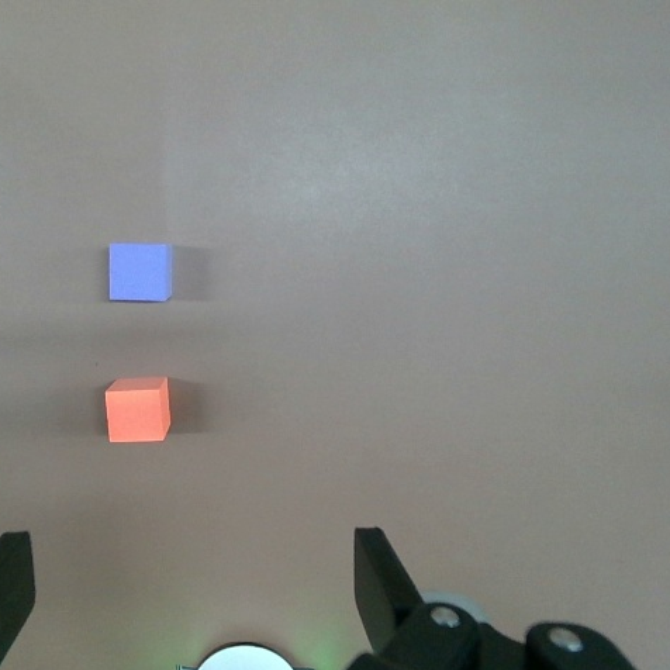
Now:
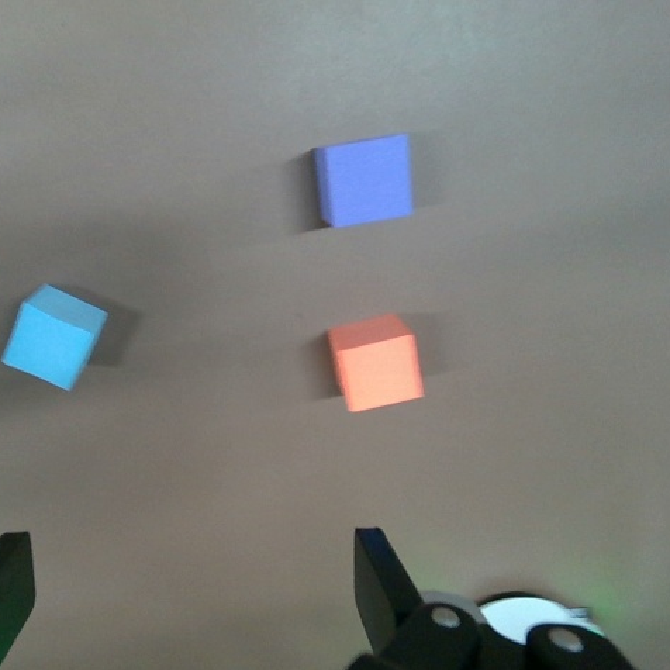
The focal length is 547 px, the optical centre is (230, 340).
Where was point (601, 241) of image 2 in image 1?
[325, 350]
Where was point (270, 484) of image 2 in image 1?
[59, 499]
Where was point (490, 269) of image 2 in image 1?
[243, 356]
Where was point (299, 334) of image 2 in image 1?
[95, 377]
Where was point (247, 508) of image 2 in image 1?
[37, 517]
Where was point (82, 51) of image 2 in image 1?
out of view
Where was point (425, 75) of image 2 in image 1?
[204, 209]
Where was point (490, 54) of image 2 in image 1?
[249, 204]
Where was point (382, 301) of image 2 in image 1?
[160, 365]
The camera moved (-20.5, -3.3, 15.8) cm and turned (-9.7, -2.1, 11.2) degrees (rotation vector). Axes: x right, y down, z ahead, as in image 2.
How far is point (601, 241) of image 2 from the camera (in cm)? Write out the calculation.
Same point in image 1: (325, 350)
Lens distortion: small
Corrected for the turn = (325, 350) rotated by (9.7, 2.1, -11.2) degrees = (338, 236)
Shift in x = 338 − 601 = -263 px
Pixels from centre = 338 − 230 = 108 px
Depth = (focal length × move right − pixels from centre × move ahead) ÷ shift = (547 × (-20.5) − 108 × 15.8) ÷ (-263) = (-11213.5 − 1706.4) ÷ (-263) = -12919.9 ÷ (-263) = 49.1 cm
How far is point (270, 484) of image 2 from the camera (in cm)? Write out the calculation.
Same point in image 1: (59, 499)
Lens distortion: small
Corrected for the turn = (59, 499) rotated by (9.7, 2.1, -11.2) degrees = (110, 428)
Shift in x = 110 − 270 = -160 px
Pixels from centre = 110 − 230 = -120 px
Depth = (focal length × move right − pixels from centre × move ahead) ÷ shift = (547 × (-20.5) − (-120) × 15.8) ÷ (-160) = (-11213.5 − (-1896)) ÷ (-160) = -9317.5 ÷ (-160) = 58.2 cm
